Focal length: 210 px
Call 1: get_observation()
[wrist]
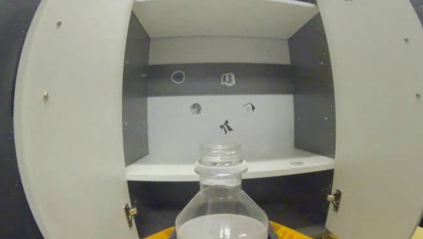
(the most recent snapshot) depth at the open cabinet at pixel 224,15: 580 mm
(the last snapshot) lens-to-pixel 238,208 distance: 121 mm
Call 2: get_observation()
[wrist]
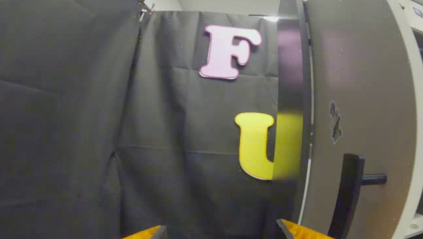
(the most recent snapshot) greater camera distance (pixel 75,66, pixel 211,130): Pixel 211,130
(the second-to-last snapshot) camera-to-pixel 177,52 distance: 726 mm
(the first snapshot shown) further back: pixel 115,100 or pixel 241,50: Pixel 241,50
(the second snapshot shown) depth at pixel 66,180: 588 mm
